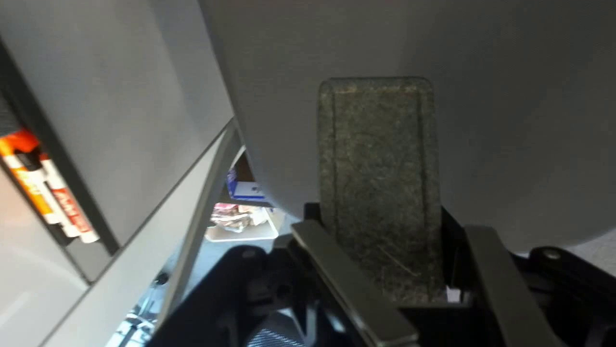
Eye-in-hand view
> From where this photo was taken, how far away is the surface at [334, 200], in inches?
about 5.5 inches
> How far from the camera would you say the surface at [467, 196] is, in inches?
about 16.7 inches
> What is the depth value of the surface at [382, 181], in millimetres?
about 140 millimetres
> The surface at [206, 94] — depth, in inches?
about 28.6 inches
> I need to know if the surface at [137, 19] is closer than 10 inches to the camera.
no
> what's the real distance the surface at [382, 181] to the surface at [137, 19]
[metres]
about 0.524 metres
